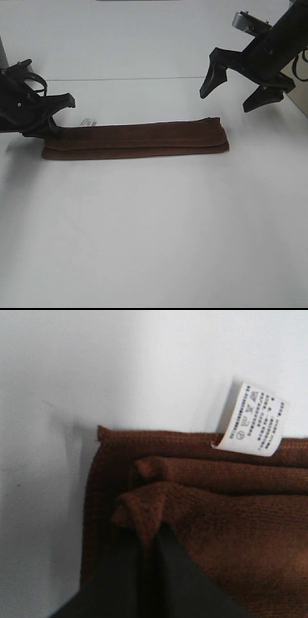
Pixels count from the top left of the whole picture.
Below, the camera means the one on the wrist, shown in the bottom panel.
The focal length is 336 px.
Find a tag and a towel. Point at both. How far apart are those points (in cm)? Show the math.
Tag: pixel (251, 420), depth: about 13.7 cm
Towel: pixel (255, 515), depth: about 12.9 cm
Difference across the image: about 3.7 cm
Depth difference = 13.7 - 12.9 = 0.8 cm
Straight-line distance = sqrt(difference across the image^2 + depth difference^2) = sqrt(3.7^2 + 0.8^2) = 3.8 cm
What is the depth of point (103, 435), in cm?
12.3
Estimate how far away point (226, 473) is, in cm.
13.3
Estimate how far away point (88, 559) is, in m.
0.123
